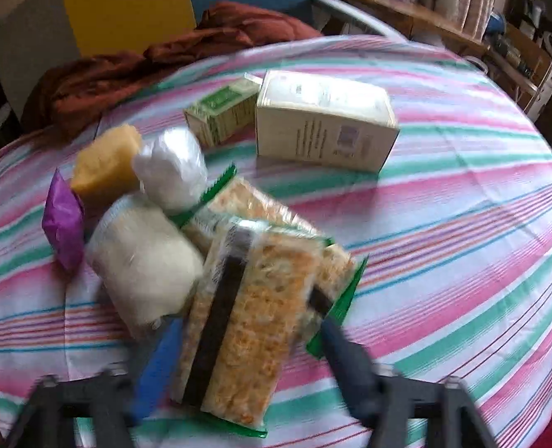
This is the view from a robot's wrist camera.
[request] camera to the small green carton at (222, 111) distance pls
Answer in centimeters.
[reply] 18.0 cm
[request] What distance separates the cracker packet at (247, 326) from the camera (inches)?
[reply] 4.1 in
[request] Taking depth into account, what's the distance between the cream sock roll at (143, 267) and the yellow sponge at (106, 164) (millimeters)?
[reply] 99 mm
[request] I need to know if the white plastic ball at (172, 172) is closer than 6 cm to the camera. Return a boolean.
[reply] false
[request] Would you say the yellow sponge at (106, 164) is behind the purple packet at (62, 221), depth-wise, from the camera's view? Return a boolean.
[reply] true
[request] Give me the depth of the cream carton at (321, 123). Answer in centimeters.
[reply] 15.8 cm
